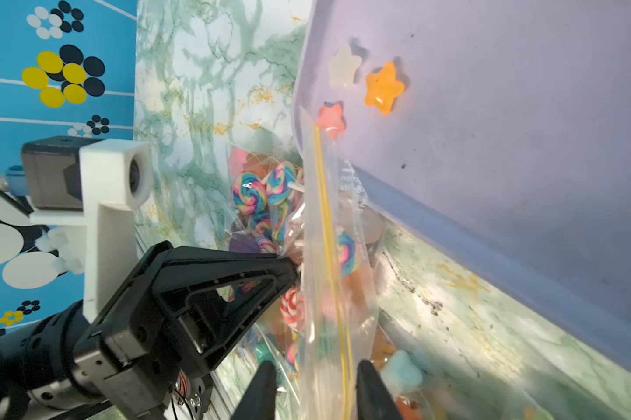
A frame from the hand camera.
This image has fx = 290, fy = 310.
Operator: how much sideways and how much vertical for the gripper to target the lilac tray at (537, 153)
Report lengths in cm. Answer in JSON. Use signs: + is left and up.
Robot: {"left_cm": -8.5, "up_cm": 5.7}
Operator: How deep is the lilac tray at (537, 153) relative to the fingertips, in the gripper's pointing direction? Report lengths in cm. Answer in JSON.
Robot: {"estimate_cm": 4.5}
